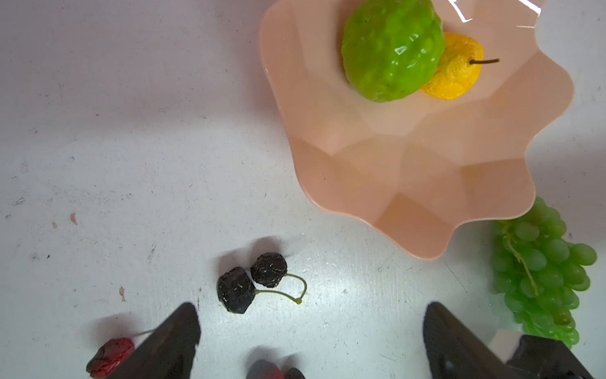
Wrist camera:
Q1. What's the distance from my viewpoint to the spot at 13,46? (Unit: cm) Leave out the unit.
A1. 18.9

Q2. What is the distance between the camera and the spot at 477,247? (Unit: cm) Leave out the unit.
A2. 29.3

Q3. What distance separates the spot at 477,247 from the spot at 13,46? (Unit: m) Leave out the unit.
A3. 0.427

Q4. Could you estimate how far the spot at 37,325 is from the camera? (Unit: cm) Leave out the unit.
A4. 21.3

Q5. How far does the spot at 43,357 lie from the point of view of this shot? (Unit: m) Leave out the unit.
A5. 0.216

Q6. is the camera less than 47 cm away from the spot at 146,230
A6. Yep.

